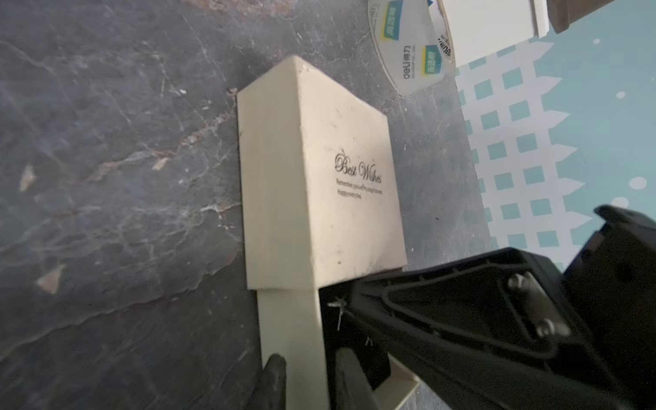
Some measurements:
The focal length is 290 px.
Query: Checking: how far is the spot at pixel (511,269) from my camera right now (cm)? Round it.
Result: It's 13 cm away.
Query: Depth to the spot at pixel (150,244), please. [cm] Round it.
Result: I'd estimate 9 cm.
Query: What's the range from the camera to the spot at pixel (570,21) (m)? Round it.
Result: Close to 0.37 m.
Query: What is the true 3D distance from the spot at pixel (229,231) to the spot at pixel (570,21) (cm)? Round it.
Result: It comes to 48 cm.
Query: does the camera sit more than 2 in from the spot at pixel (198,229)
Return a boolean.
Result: True
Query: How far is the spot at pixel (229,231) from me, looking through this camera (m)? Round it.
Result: About 0.11 m from the camera.
